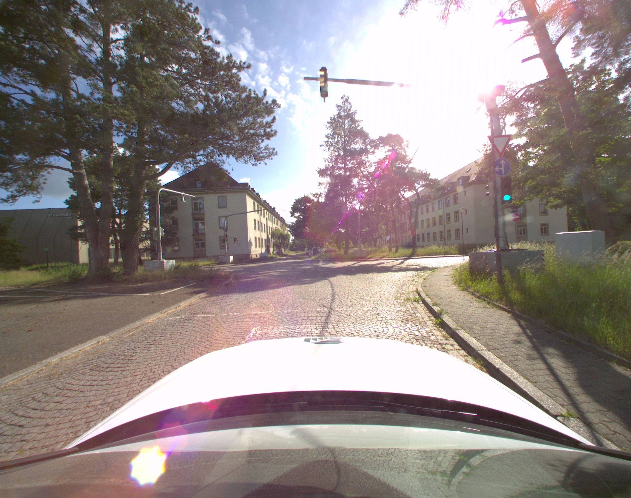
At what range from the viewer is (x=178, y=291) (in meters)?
9.56

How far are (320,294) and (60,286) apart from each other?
42.9ft

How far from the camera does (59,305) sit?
739 cm

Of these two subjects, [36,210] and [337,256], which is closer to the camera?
[337,256]

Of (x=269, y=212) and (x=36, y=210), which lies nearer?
(x=36, y=210)

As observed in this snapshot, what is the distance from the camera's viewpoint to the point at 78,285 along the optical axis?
461 inches

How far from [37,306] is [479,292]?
12934 millimetres

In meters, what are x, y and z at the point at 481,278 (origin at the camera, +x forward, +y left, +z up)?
(7.08, -4.85, -0.90)

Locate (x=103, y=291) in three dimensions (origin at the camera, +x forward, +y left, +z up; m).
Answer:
(9.53, 8.74, -1.77)

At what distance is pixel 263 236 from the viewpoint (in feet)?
175

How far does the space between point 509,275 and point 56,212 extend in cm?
5992

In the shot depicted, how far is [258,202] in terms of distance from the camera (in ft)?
162

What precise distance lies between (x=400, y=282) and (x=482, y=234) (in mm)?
41001

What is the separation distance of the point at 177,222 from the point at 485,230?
183 feet

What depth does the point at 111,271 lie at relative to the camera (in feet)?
43.0

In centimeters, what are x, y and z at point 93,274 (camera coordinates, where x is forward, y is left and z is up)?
(1211, 1161, -138)

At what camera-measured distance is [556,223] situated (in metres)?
41.9

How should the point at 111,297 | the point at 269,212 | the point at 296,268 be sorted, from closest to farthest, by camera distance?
1. the point at 111,297
2. the point at 296,268
3. the point at 269,212

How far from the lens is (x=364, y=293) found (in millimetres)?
7690

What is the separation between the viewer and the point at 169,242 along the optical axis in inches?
1381

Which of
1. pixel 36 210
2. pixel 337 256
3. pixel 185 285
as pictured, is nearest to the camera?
pixel 185 285

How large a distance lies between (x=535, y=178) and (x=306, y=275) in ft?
61.0
